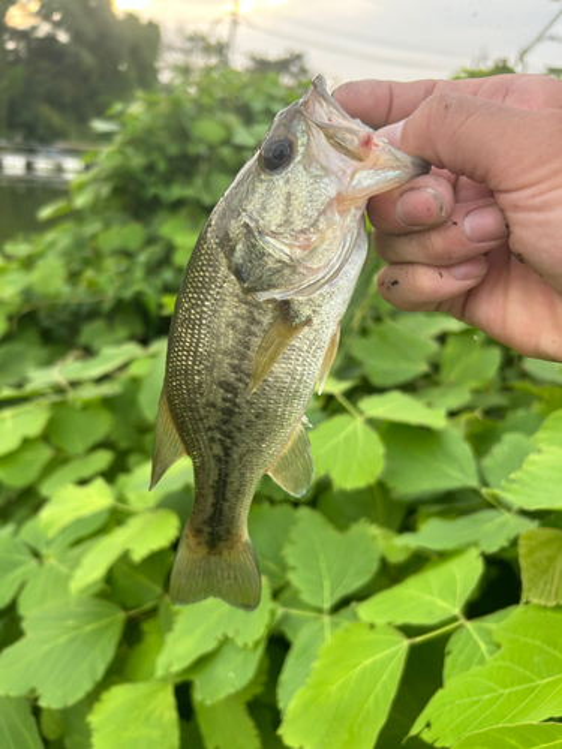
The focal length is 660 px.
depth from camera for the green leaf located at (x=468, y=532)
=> Roughly 47 centimetres.
